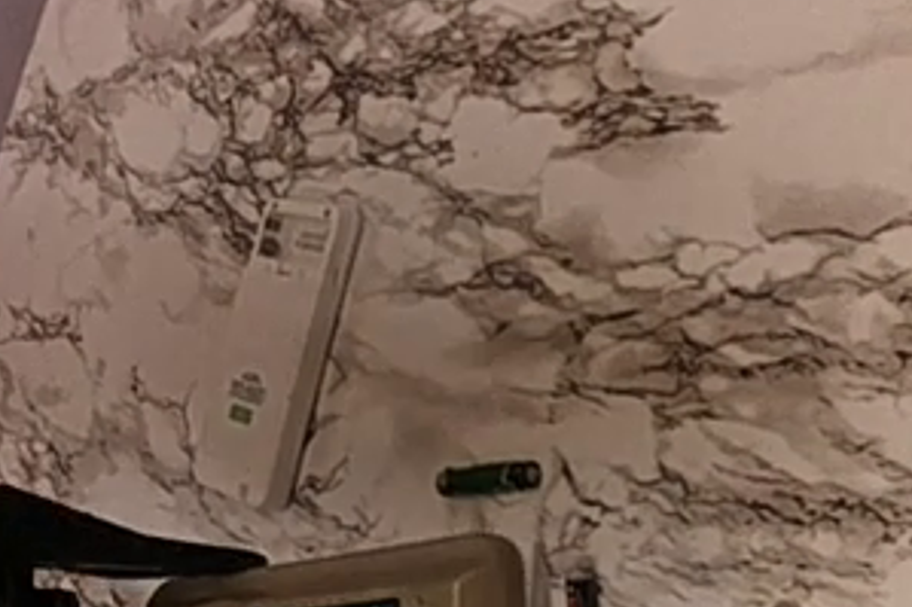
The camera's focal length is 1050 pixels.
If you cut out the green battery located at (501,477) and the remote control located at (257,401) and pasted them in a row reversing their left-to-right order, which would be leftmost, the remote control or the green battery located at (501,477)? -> the green battery
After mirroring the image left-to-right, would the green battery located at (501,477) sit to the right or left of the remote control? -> left
